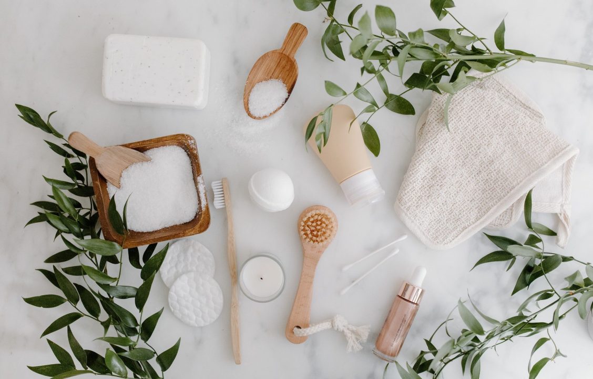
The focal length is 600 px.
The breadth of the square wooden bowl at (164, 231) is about 0.11 m.
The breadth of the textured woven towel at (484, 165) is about 0.18 m.
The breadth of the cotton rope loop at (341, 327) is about 0.04 m.
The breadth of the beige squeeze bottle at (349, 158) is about 0.04 m.
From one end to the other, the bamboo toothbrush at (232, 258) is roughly 0.19 m.
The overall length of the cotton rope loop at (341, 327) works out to 0.08 m.
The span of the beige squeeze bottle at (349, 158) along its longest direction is 0.10 m.
